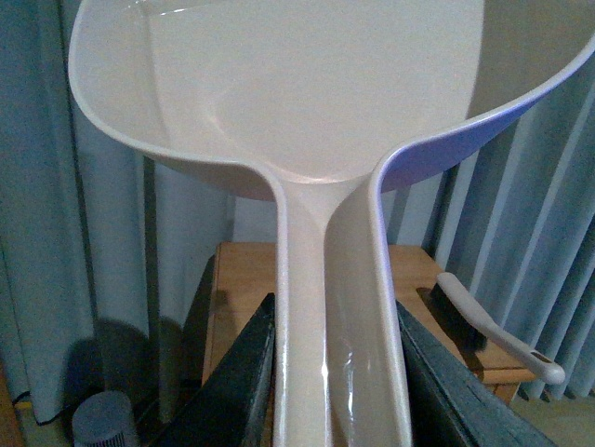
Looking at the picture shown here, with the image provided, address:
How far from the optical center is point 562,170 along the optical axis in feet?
2.696

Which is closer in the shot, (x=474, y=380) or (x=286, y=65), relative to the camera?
(x=474, y=380)

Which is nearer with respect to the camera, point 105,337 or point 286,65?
point 286,65

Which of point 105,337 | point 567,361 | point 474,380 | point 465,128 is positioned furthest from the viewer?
point 567,361

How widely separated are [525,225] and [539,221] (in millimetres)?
31

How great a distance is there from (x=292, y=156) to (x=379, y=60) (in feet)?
0.217

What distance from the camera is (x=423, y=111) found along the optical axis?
0.170 metres

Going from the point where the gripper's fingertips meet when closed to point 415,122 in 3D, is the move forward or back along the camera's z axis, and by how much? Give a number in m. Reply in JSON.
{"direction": "forward", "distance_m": 0.067}

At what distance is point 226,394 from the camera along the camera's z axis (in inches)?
2.59

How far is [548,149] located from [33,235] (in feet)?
3.608

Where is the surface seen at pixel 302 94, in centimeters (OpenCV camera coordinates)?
(0.3, -6.7, 18.4)

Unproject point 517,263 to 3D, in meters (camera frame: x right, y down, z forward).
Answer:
(0.551, 0.085, 0.920)

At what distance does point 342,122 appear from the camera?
0.574 ft

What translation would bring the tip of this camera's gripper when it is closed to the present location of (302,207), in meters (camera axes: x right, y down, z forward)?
(-0.007, -0.028, 0.006)

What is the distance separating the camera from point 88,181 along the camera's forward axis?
0.688m

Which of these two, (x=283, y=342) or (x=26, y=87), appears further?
(x=26, y=87)

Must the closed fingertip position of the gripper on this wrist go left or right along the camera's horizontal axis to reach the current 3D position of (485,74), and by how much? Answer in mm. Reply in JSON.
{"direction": "right", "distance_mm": 76}

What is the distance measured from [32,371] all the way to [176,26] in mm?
897

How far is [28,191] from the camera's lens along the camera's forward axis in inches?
26.92

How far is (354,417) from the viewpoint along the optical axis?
84 mm

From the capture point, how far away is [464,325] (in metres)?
0.588

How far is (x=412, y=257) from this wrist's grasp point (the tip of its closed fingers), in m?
0.774

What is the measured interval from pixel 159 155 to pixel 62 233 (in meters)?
0.788

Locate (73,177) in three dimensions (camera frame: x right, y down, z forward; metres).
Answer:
(-0.444, -0.103, 0.733)

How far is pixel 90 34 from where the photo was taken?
0.165 meters

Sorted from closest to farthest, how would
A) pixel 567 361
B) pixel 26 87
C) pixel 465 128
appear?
pixel 465 128 → pixel 26 87 → pixel 567 361

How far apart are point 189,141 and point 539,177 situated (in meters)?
0.907
